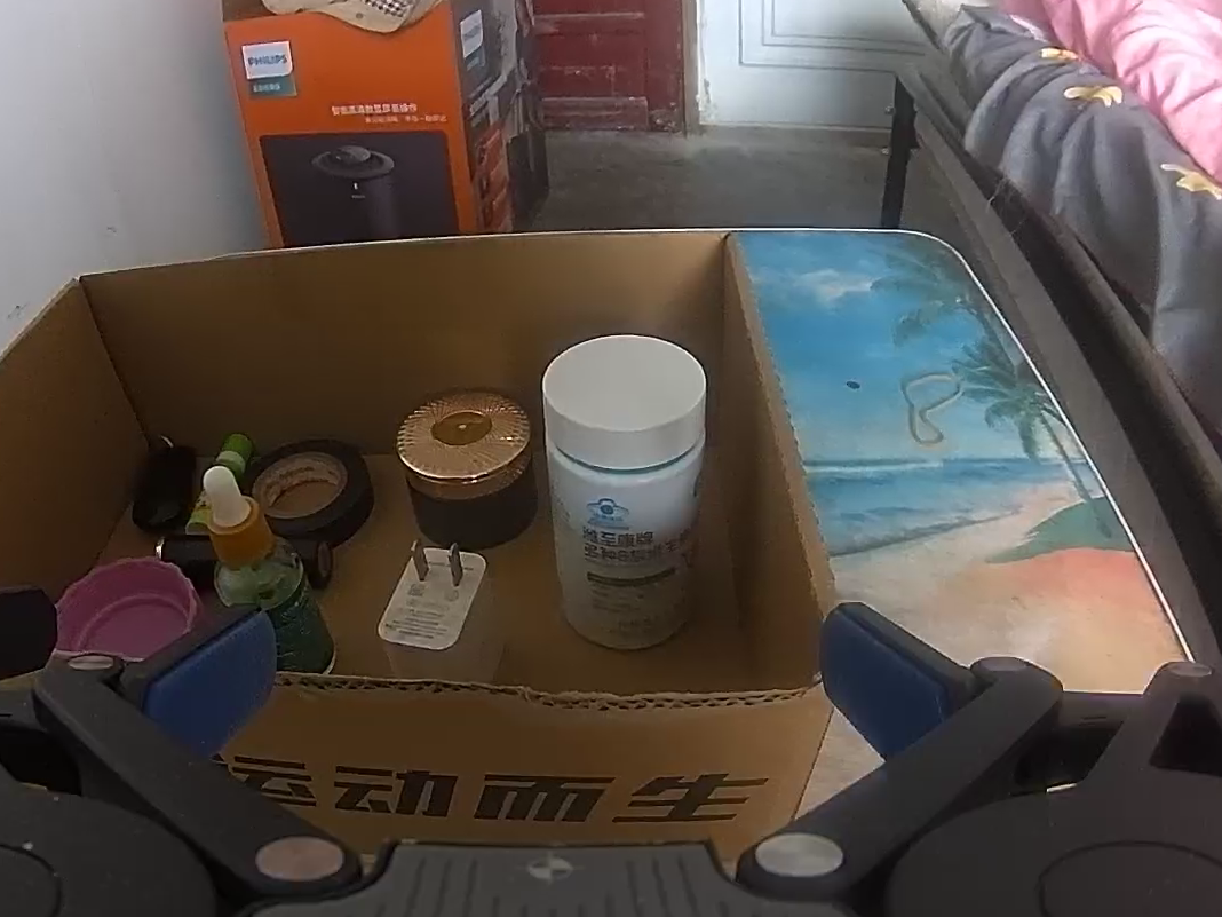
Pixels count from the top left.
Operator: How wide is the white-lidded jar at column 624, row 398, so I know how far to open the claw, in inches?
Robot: roughly 1.8 inches
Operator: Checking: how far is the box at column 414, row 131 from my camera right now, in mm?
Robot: I'd estimate 1311 millimetres.
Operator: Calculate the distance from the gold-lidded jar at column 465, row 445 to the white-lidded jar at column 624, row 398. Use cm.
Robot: approx 10.3 centimetres
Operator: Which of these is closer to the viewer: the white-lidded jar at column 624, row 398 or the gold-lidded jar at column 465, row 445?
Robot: The white-lidded jar, I think.
